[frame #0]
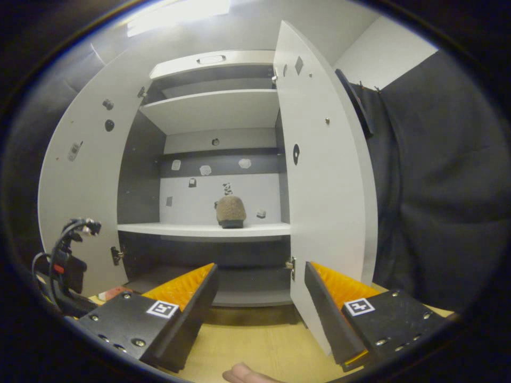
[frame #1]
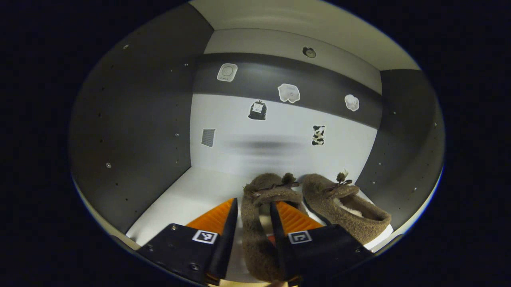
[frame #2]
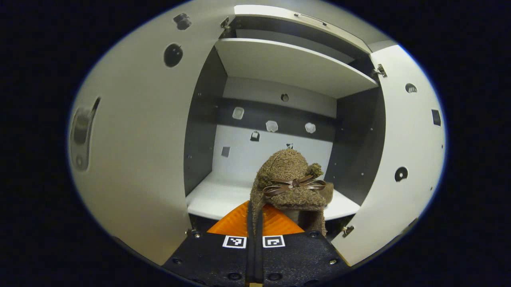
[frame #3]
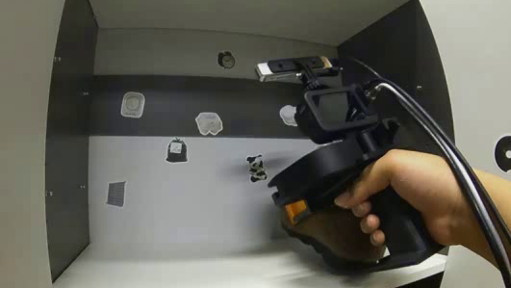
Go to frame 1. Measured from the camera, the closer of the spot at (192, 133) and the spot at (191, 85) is the spot at (191, 85).
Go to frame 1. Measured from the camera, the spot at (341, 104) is 22.2 centimeters away.
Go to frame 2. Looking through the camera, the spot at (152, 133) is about 11.2 centimeters away.
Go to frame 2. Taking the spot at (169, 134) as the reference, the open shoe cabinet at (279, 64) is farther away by 15.3 centimeters.
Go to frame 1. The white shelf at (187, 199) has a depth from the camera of 18.9 centimeters.
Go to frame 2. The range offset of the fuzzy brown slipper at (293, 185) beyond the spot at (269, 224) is 3.9 centimeters.
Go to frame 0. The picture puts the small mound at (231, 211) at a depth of 40.7 centimeters.
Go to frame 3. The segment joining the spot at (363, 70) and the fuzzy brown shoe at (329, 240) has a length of 38.4 centimeters.
